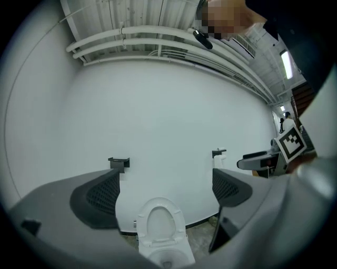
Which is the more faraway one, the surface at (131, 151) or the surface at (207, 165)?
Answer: surface at (207, 165)
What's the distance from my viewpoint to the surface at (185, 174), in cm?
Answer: 78.7
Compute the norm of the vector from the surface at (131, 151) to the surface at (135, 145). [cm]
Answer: 7.8
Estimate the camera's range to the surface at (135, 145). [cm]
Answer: 74.5
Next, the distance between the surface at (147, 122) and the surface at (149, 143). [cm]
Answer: 22.6
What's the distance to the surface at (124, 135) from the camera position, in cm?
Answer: 73.9
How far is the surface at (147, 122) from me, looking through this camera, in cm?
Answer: 80.9
